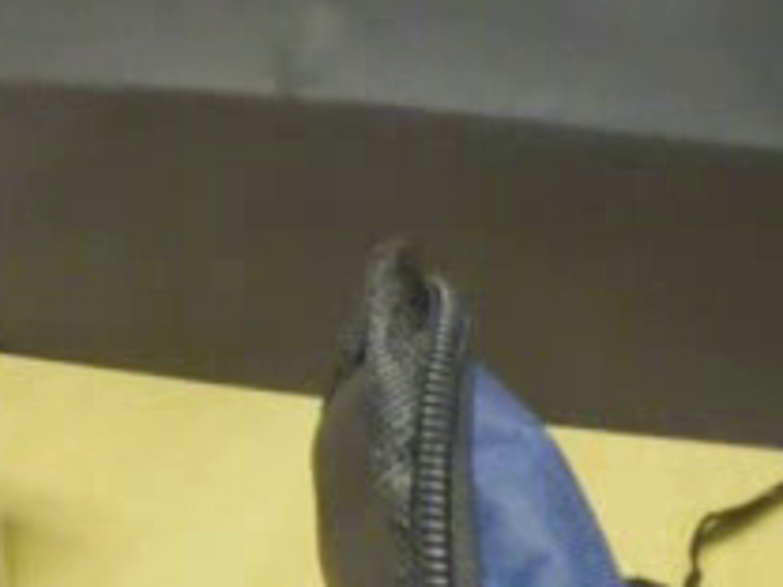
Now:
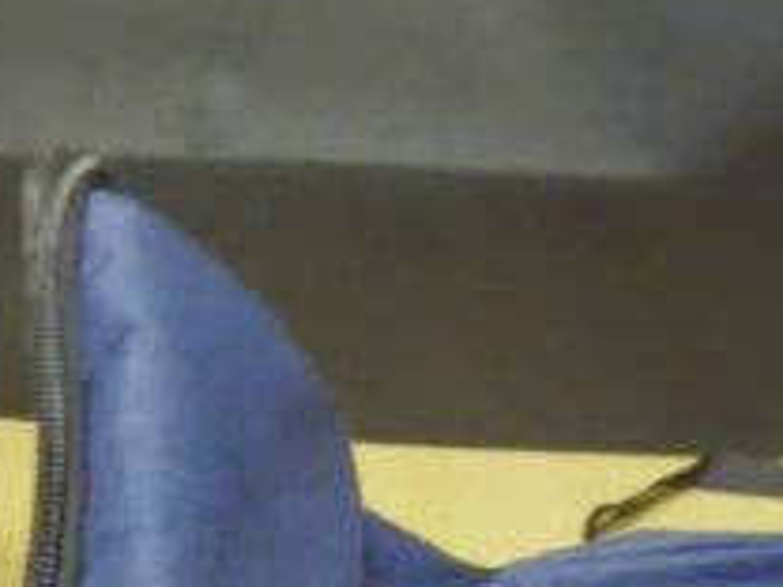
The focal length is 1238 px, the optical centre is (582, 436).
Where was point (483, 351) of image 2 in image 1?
[596, 327]
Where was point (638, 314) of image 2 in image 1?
[769, 296]
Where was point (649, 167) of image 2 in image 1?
out of view
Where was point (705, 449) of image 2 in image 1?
out of view
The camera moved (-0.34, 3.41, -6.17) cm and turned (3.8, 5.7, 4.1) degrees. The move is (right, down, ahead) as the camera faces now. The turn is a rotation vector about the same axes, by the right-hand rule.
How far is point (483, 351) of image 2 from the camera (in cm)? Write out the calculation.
Same point in image 1: (596, 327)
Lens distortion: too large to triangulate
Depth by eye ≈ 68.3 cm
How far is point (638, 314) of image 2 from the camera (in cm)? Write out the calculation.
Same point in image 1: (769, 296)
Lens distortion: too large to triangulate
Depth by eye ≈ 67.1 cm
